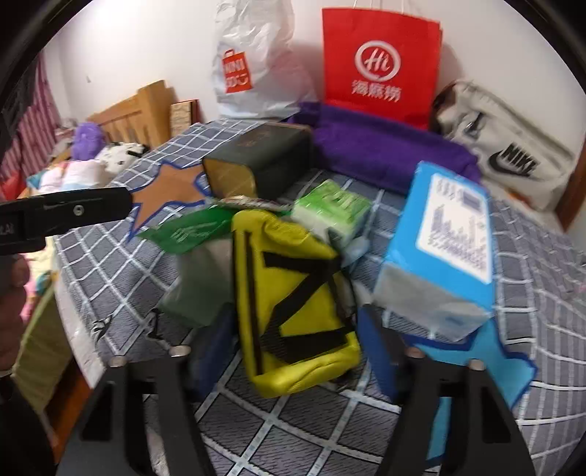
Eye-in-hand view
Tell me how far into the scene the point at column 220, row 161 sits, measured from the camera. 20.7 cm
Tell me how far into the scene the point at column 162, row 159 sits, measured from the camera. 35.0 cm
Tell me how far into the scene the point at column 223, row 152 sits, measured from the camera. 21.5 cm
